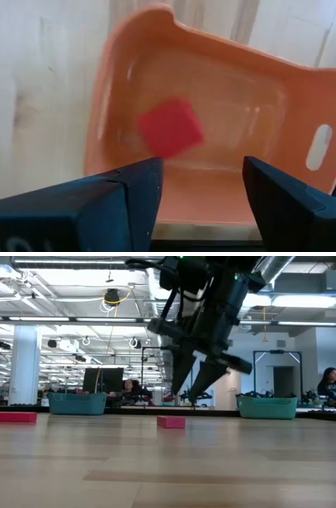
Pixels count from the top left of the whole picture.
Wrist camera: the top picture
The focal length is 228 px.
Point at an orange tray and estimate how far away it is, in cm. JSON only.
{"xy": [321, 99], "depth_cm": 16.1}
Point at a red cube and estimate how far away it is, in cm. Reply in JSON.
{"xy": [171, 126], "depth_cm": 16.7}
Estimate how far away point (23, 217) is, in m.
0.035
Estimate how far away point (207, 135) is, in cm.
18.4
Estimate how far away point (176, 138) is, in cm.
17.0
